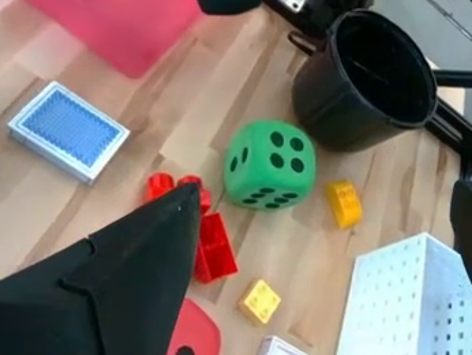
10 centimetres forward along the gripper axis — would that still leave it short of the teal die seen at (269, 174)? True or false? True.
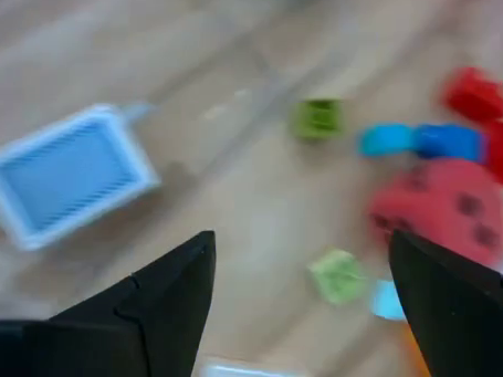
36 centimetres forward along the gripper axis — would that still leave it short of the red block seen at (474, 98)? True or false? False.
